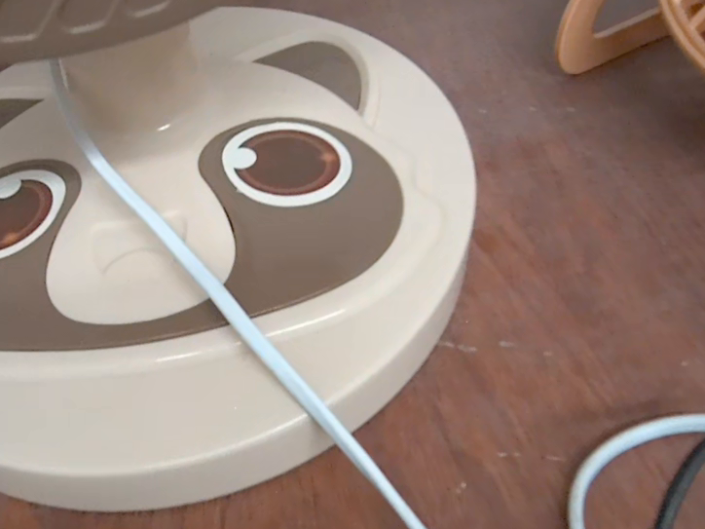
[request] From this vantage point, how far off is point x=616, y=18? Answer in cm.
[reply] 30.4cm
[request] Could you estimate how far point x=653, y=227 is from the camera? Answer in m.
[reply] 0.239m
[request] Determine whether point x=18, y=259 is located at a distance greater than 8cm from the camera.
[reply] Yep
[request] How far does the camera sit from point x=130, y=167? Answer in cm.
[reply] 21.7cm
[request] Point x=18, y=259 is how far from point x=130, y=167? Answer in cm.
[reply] 4.9cm
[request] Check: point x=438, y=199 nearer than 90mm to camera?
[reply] Nope
